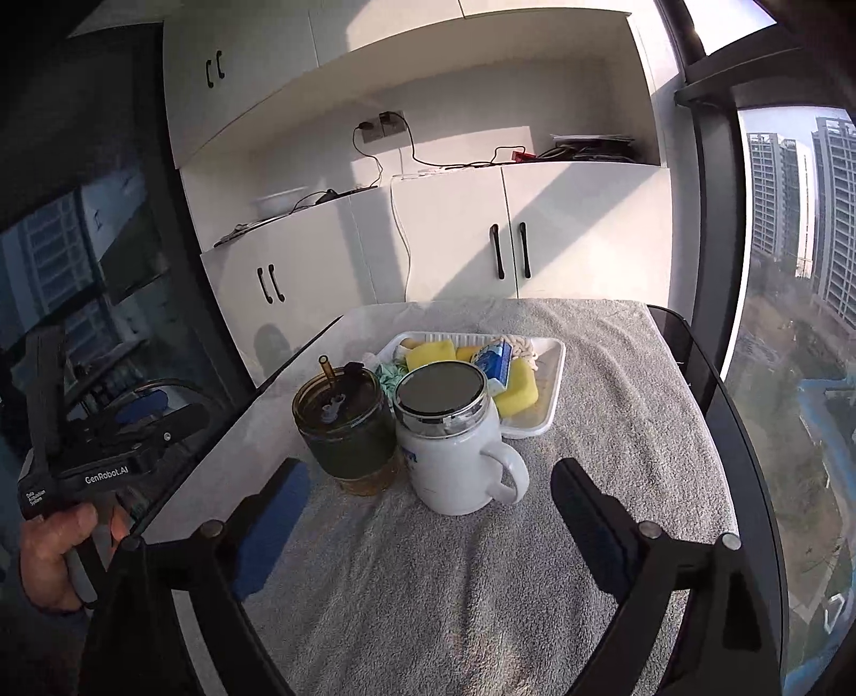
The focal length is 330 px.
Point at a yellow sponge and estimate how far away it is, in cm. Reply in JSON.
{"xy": [521, 395], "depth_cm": 36.4}
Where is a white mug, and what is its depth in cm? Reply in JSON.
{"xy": [456, 474], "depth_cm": 24.9}
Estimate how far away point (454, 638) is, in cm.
18.4
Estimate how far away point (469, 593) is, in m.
0.21
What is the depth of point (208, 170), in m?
0.92
